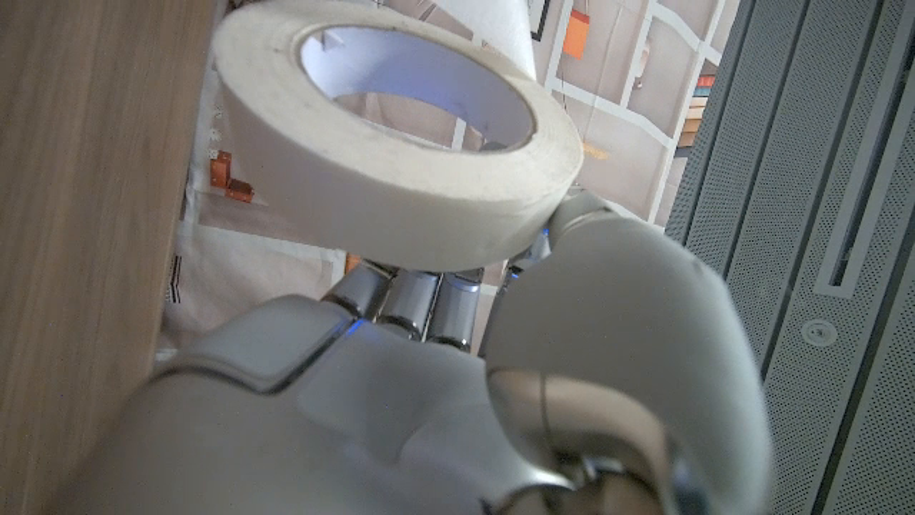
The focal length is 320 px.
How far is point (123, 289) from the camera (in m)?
0.360
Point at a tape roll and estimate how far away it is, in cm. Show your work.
Pixel: (426, 208)
Opposite edges: (226, 92), (566, 187)
Span in pixels = sqrt((566 - 226)**2 + (187 - 92)**2) = 353 px
True span ~ 8.7 cm
Distance from the camera = focal length * true span / span in pixels = 320 * 8.7 / 353 = 7.9 cm
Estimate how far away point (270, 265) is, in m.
0.486
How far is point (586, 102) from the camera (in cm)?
57.9
